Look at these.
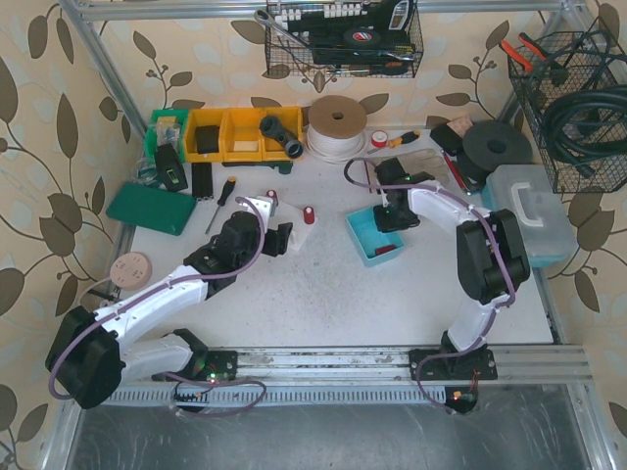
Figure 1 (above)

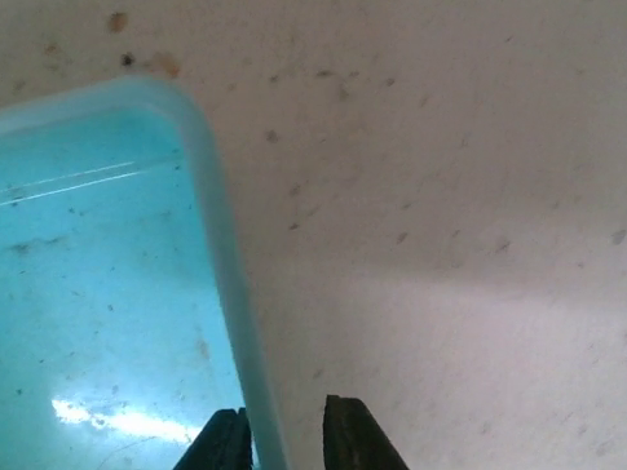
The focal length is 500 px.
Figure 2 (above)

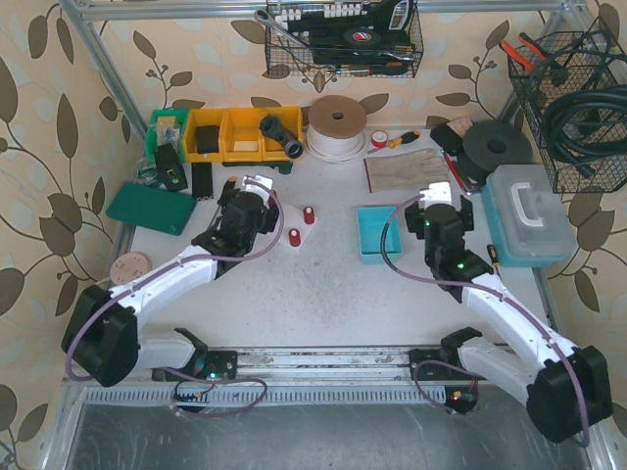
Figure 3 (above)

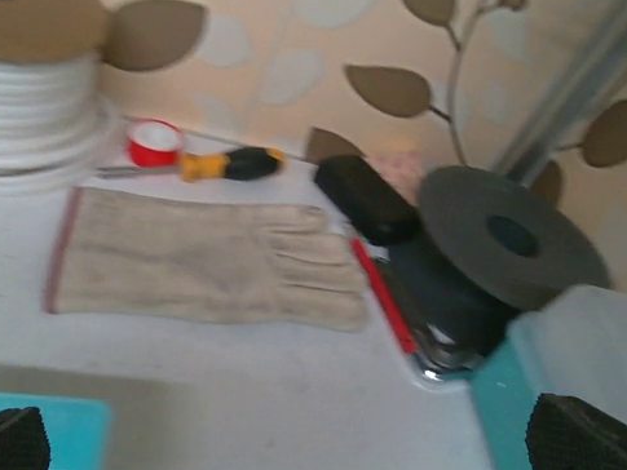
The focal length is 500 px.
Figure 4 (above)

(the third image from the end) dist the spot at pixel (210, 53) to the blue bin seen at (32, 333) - 3 inches
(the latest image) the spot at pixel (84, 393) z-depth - 12 inches
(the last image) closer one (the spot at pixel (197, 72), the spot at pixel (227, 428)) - The spot at pixel (227, 428)
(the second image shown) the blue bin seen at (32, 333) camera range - 5 inches
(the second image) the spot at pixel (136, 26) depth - 4 inches
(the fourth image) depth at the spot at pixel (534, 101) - 23 inches
